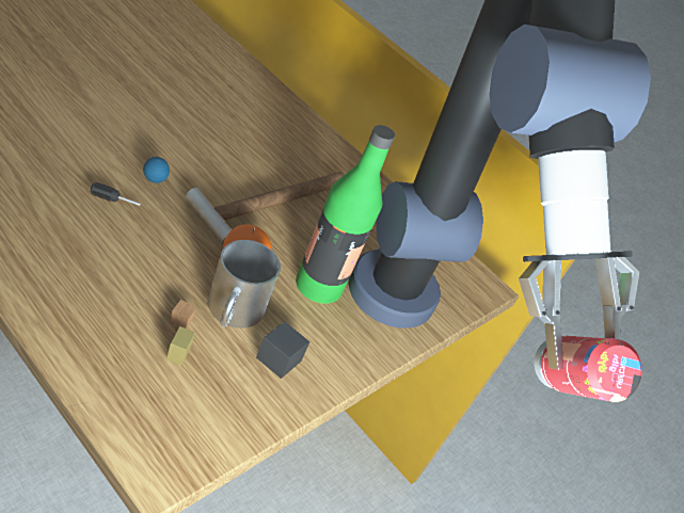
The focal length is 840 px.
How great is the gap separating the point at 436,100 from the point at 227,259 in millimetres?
574

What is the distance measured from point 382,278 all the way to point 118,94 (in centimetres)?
60.2

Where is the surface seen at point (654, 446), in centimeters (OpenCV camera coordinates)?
(83.4, 50.8, 230.8)

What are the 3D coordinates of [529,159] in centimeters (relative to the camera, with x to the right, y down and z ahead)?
(32.0, -16.6, 146.2)

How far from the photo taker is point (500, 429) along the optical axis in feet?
7.158

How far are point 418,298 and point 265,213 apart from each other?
0.954ft

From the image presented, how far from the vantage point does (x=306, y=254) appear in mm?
1255

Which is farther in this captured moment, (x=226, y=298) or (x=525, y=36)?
(x=226, y=298)

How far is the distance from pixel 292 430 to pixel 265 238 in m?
0.299

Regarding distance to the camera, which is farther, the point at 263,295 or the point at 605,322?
the point at 263,295

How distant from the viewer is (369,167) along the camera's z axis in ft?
3.710

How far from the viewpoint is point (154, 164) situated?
132.6 cm

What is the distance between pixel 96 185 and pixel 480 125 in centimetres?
59.0

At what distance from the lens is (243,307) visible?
116.6 cm

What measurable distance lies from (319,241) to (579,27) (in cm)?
49.1

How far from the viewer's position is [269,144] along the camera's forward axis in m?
1.521

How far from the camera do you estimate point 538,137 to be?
0.871 meters

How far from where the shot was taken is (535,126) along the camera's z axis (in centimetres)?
85.6

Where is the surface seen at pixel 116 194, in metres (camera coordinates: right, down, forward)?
(-0.348, -0.096, 1.284)

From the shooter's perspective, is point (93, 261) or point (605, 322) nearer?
point (605, 322)

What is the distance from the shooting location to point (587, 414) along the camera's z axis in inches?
91.12
